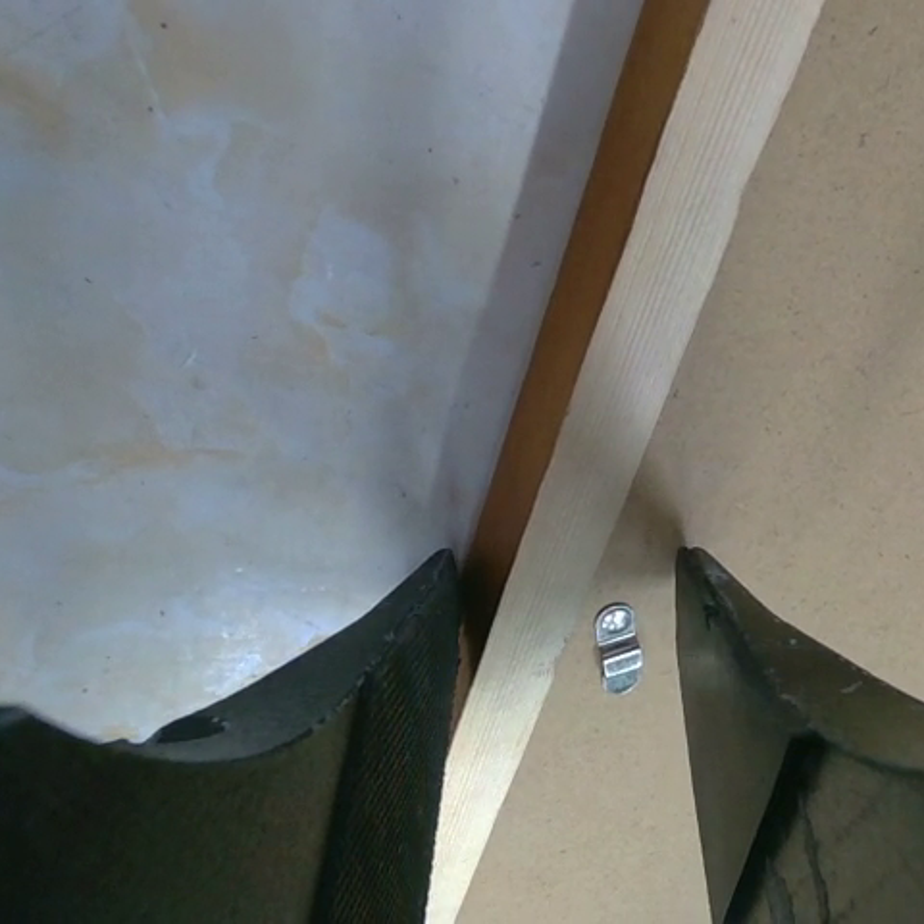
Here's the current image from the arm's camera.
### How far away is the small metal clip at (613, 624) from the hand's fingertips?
2.2 cm

